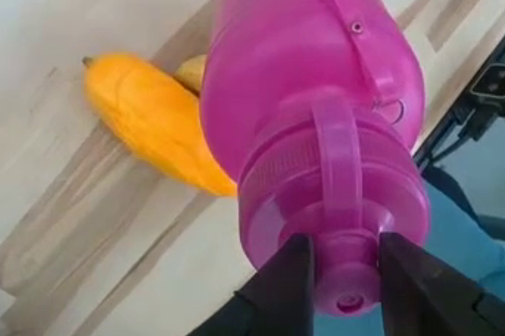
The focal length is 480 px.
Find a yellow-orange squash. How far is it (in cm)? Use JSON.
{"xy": [146, 106], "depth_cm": 27.0}
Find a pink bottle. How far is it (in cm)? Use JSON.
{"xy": [312, 80], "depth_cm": 13.3}
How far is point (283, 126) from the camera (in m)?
0.117
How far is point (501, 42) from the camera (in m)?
0.503
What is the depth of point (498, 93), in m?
0.458
